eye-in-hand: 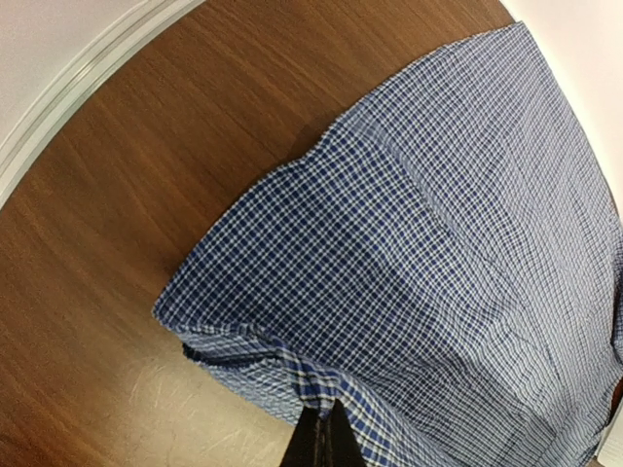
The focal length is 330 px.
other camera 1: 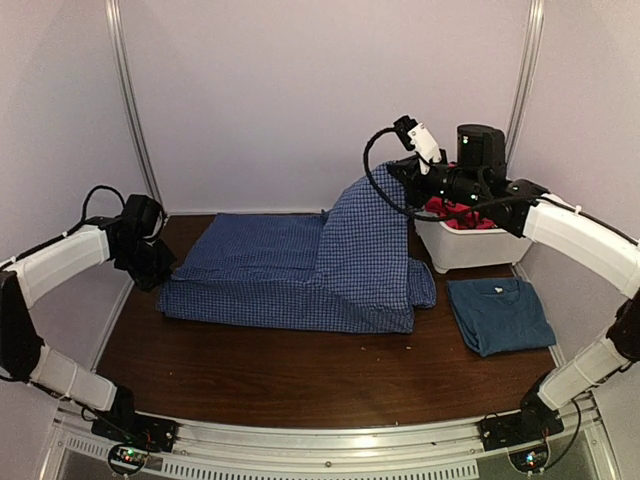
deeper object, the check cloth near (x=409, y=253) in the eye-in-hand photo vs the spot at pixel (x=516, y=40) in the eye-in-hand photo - the spot at pixel (x=516, y=40) in the eye-in-hand photo
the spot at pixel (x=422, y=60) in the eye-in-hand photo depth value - 227 mm
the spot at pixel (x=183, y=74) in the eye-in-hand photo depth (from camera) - 180 mm
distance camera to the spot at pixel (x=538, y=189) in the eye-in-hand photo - 279 mm
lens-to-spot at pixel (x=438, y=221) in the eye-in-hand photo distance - 228 mm
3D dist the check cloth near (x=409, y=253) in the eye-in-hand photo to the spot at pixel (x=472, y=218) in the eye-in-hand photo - 69 mm
